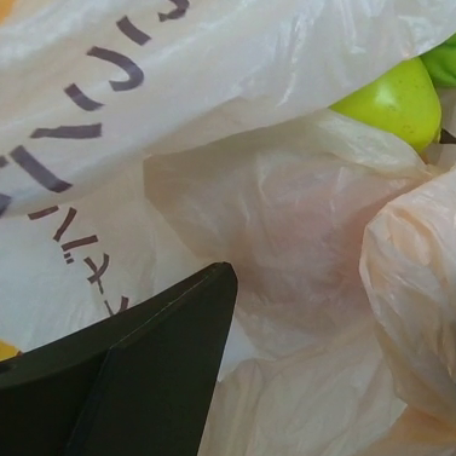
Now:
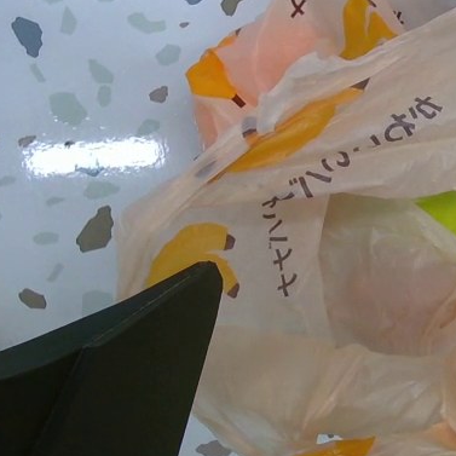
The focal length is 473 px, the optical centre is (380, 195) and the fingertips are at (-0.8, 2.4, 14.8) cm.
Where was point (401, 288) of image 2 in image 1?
[326, 242]
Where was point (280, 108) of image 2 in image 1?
out of view
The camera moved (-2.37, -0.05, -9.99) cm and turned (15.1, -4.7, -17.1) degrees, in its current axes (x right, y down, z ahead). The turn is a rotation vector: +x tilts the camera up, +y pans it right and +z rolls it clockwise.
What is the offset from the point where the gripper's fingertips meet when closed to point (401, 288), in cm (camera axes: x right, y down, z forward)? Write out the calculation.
In image 1: (326, 242)
Lens distortion: small
Without the rotation = (326, 242) rotated by (-15.1, 4.7, 17.1) degrees = (331, 358)
Disparity in x = 331 - 401 = -70 px
Pixels from centre = 331 - 380 = -49 px
Depth = (focal length × move right - pixels from centre × move ahead) / disparity = (473 × (-2.37) - (-49) × (-9.99)) / (-70) = (-1121.01 - 489.51) / (-70) = -1610.52 / (-70) = 23.0 cm
Right of the camera = (x - centre x) × depth / focal length = (401 - 380) × 23.0 / 473 = 1.0 cm
Down from the camera = (y - centre y) × depth / focal length = (288 - 195) × 23.0 / 473 = 4.5 cm
Offset = (right, down, depth) - fingertips = (1.0, 4.5, 23.0) - (-0.8, 2.4, 14.8) = (1.8, 2.1, 8.2) cm
Would the fingertips close on that exact spot? no
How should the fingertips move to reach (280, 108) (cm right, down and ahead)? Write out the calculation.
In image 1: out of view, so can't triangulate
Depth by eye ≈ 14.2 cm
Right of the camera = (x - centre x) × depth / focal length = (280 - 380) × 14.2 / 473 = -3.0 cm
Down from the camera = (y - centre y) × depth / focal length = (108 - 195) × 14.2 / 473 = -2.6 cm
Offset = (right, down, depth) - fingertips = (-3.0, -2.6, 14.2) - (-0.8, 2.4, 14.8) = (-2.2, -5.0, -0.6) cm
Would the fingertips close on that exact spot? no
